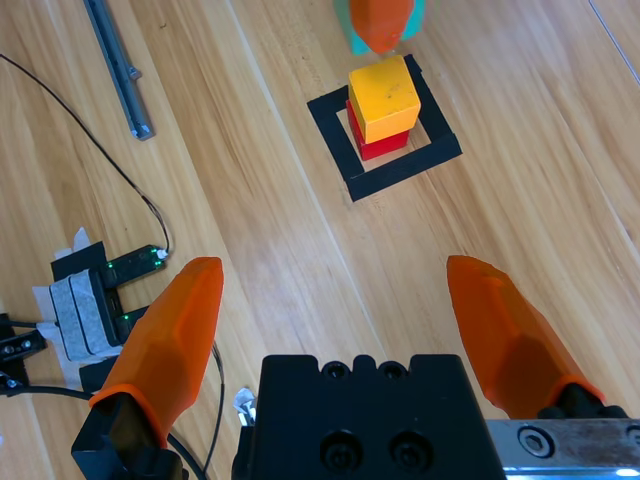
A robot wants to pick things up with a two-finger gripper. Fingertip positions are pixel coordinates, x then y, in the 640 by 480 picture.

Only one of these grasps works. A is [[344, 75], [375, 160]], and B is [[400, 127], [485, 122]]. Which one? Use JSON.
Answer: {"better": "A", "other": "finger_hits_object"}

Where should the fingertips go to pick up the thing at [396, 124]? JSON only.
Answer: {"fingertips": [[343, 122], [421, 95]]}

